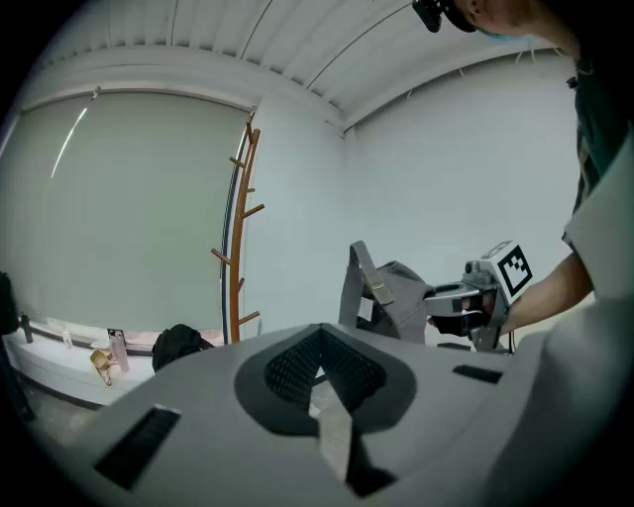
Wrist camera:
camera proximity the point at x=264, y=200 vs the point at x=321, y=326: the point at x=321, y=326
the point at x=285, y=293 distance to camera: 39 inches
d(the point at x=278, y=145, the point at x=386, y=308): 49 inches
